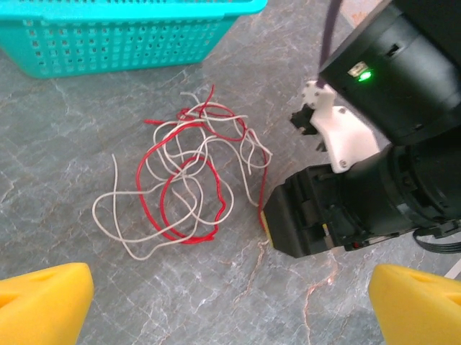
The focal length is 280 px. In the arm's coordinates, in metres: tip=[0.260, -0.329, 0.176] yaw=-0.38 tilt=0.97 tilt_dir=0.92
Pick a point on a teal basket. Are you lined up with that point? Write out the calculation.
Teal basket: at (108, 36)
Spot straight below the gripper: (159, 299)
Error right in the picture ≈ -0.075 m
Error up in the picture ≈ 0.203 m
Picture right, in the arm's axes = (cos(yaw), sin(yaw)) = (cos(-0.38), sin(-0.38)) = (0.929, -0.371)
Picture up, in the arm's axes = (-sin(yaw), cos(yaw)) = (0.371, 0.929)
Move = error right × picture right + error up × picture up = -0.075 × (0.929, -0.371) + 0.203 × (0.371, 0.929) = (0.006, 0.216) m
Target = tip + move = (0.260, -0.329) + (0.006, 0.216) = (0.266, -0.113) m
Distance to move = √(0.006² + 0.216²) = 0.216 m
Lined up (within 0.02 m)? 0.216 ≥ 0.02, so no
